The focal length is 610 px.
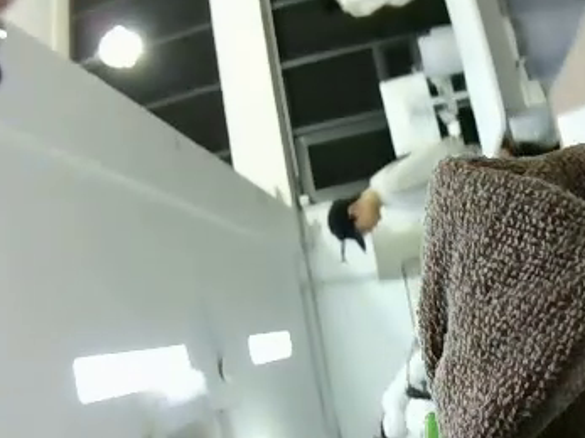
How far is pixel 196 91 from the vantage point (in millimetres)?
6179

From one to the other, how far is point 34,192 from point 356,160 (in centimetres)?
395.7

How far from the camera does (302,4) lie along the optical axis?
246.57 inches

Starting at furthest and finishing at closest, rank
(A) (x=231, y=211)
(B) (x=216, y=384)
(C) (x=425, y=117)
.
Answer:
1. (C) (x=425, y=117)
2. (A) (x=231, y=211)
3. (B) (x=216, y=384)

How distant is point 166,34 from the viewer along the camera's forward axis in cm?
632.9

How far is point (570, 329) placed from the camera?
0.10 meters

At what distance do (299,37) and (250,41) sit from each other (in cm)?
50.3

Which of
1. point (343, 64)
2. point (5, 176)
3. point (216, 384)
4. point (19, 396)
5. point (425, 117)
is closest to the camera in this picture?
point (19, 396)

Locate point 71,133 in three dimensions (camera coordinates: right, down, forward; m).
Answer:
(-1.073, -0.422, 2.851)

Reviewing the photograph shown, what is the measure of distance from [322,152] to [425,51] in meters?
1.51

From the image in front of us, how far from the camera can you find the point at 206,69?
6.20 m

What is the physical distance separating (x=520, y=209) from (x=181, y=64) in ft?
21.19

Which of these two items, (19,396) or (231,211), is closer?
(19,396)

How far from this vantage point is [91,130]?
3.05 m

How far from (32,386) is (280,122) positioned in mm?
4267

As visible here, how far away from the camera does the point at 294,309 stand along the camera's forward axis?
17.855ft

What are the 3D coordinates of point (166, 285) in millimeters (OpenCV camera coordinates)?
(-716, 366, 3408)

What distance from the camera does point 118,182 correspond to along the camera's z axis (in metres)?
3.19

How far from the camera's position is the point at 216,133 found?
6.08 m

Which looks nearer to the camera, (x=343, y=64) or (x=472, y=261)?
(x=472, y=261)

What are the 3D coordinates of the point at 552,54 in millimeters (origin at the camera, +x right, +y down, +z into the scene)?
(1571, -1040, 3473)

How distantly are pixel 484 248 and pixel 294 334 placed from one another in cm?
524.0

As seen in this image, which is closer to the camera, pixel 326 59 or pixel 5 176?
pixel 5 176
